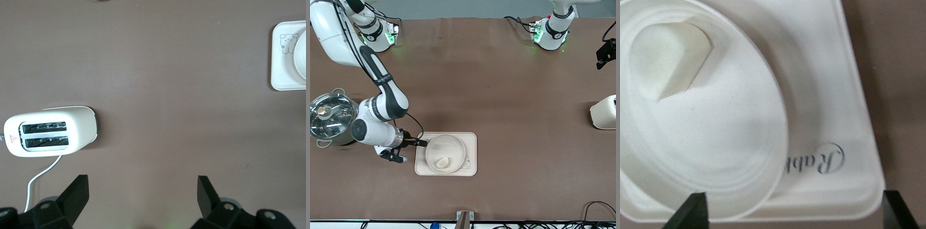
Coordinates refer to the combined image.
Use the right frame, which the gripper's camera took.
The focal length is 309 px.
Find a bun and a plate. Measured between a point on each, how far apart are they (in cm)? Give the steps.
Bun: at (667, 60), depth ≈ 23.1 cm
Plate: at (719, 141), depth ≈ 28.1 cm
Offset in the image plane ≈ 7.4 cm
Depth offset = 28.1 − 23.1 = 5.0 cm
Distance = √(offset in the image plane² + depth offset²) = √(7.4² + 5.0²) = 8.9 cm
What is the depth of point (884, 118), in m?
0.228
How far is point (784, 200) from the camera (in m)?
0.276
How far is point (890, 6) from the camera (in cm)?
20.4
